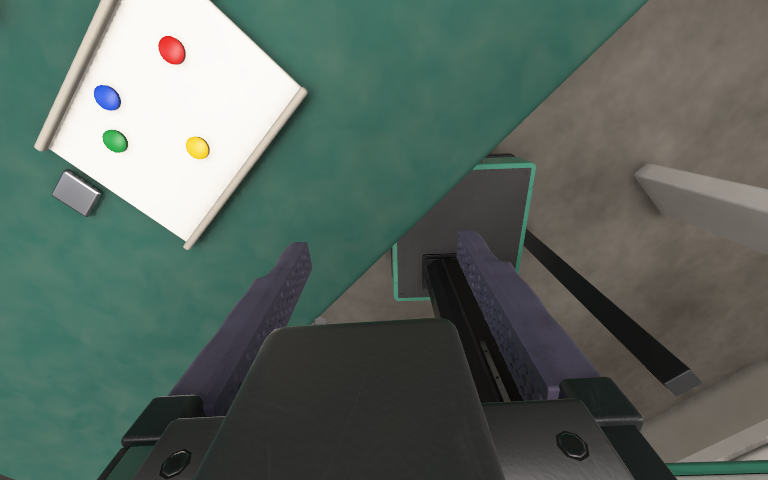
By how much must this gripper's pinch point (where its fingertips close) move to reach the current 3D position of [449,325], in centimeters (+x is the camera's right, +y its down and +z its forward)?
(1.1, 0.8, -12.1)

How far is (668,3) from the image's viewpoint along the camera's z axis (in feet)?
2.88

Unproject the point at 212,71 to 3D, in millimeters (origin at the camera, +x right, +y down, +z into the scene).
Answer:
(-158, -155, 281)

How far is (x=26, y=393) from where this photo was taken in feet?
1.51

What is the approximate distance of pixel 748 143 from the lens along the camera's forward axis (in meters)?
1.04

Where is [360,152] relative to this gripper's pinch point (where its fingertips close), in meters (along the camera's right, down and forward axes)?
(-0.024, -0.098, 0.152)

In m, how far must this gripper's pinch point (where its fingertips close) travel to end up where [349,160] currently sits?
0.18

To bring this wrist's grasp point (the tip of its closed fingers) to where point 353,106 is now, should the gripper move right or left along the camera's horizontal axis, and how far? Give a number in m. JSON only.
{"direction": "left", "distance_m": 0.030}

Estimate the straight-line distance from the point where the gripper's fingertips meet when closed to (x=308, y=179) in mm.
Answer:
196

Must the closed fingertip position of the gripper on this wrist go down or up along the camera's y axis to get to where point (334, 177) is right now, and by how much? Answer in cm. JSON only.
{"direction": "up", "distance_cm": 7.3}

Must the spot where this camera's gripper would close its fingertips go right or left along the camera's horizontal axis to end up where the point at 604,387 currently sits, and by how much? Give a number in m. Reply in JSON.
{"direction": "right", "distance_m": 0.051}

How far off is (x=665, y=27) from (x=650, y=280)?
2.993 ft

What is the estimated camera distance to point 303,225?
354 millimetres

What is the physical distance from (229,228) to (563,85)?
107.2 centimetres

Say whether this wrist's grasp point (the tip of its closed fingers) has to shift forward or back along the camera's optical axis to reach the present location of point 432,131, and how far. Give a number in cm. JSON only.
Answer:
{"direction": "forward", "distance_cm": 14.4}

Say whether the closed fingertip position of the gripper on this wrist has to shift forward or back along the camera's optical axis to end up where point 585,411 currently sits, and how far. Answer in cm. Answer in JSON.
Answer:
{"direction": "back", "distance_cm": 11.3}

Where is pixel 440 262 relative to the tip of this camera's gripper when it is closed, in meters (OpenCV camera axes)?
(0.167, 0.061, 0.730)

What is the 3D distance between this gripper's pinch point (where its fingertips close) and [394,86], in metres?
0.20

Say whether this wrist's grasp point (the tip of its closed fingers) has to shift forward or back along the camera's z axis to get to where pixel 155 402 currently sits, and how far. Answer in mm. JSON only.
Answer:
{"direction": "back", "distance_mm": 95}

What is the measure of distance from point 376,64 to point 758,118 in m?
1.46
